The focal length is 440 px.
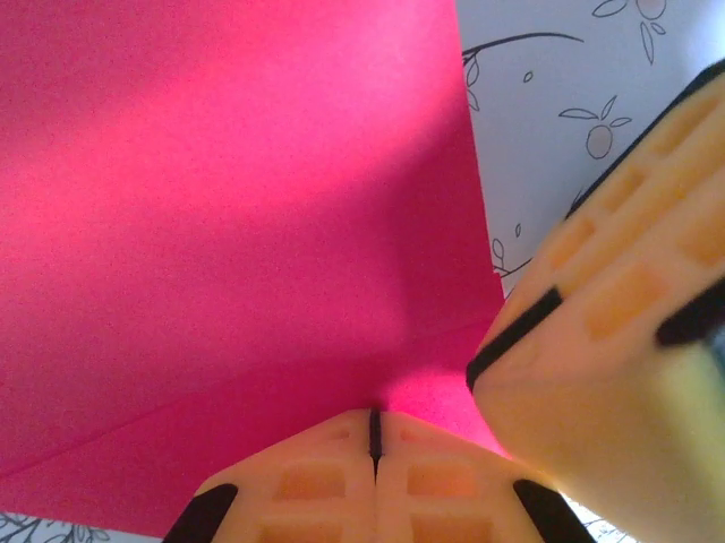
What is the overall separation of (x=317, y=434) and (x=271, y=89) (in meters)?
0.06

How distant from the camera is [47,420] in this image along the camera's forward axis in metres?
0.07

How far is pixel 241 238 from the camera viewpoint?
82 millimetres

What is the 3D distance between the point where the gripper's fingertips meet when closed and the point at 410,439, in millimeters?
19

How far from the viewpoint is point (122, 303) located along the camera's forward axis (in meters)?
0.08

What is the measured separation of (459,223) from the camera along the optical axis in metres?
0.10

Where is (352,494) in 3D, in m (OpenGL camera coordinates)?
(-0.002, -0.031, -0.060)

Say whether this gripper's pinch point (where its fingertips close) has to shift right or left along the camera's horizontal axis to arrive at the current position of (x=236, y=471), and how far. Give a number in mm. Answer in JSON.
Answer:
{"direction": "left", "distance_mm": 22}

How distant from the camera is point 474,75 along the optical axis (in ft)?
0.31

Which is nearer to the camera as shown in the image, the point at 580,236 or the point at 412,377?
the point at 580,236

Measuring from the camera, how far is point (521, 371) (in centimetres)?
5.8

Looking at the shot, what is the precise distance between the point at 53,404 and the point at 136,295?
0.02 meters

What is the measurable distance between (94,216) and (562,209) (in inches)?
3.89

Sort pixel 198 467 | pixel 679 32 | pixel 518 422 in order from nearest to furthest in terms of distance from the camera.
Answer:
pixel 518 422 → pixel 198 467 → pixel 679 32

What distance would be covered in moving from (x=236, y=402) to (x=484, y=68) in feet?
0.28

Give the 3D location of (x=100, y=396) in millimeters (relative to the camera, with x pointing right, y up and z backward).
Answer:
(-47, -22, -77)

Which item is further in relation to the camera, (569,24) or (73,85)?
(569,24)

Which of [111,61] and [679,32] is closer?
[111,61]

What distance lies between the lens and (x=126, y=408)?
0.08 meters

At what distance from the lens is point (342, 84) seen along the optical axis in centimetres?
8.4

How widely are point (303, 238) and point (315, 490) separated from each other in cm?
4.5

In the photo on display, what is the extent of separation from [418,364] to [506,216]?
0.04 m

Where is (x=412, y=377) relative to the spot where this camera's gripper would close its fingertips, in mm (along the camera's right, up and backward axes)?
(8, 11, -4)

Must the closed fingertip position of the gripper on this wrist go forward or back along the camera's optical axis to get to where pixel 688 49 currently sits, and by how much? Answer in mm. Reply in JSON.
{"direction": "forward", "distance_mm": 20}

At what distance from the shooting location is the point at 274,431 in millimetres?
88

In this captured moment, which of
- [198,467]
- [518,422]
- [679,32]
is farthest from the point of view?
[679,32]

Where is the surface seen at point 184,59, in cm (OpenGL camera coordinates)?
(-3.1, 3.6, -7.5)
